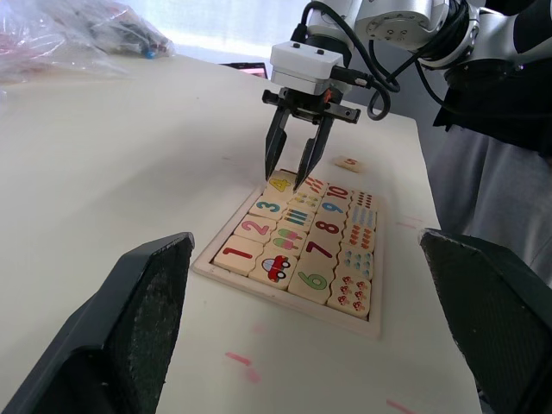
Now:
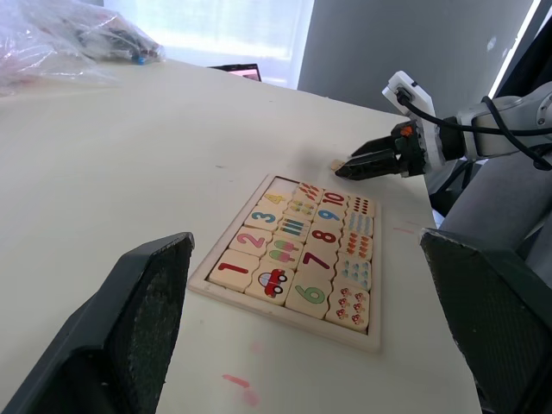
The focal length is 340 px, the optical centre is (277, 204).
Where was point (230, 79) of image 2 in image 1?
[238, 76]
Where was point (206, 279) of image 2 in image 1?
[211, 262]
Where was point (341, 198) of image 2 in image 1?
[345, 192]
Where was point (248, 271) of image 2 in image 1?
[252, 256]
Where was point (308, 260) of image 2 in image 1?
[311, 249]
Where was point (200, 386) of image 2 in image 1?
[203, 362]
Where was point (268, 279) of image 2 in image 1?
[272, 264]
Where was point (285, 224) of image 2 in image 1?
[290, 214]
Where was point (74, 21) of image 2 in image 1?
[87, 14]
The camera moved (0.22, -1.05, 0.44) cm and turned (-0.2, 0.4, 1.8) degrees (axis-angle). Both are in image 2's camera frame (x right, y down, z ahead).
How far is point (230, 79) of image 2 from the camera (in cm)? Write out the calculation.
In image 1: (238, 76)
Lens distortion: small
With the camera's turn undone = (238, 76) rotated by (0.2, -0.4, -1.8) degrees = (232, 76)
Parallax in y = 76 - 79 = -3 px, too small to triangulate
Estimated depth ≈ 76.9 cm
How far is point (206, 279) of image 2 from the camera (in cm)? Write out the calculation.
In image 1: (211, 262)
Lens distortion: small
With the camera's turn undone = (211, 262) rotated by (0.2, -0.4, -1.8) degrees = (210, 263)
Parallax in y = 263 - 279 = -16 px
Pixels from centre = 263 - 204 = 59 px
Depth = (focal length · move down - pixels from centre · move ahead) / parallax = (340 · (-1.05) - 59 · 0.44) / (-16) = (-357 - 25.96) / (-16) = -382.96 / (-16) = 23.9 cm
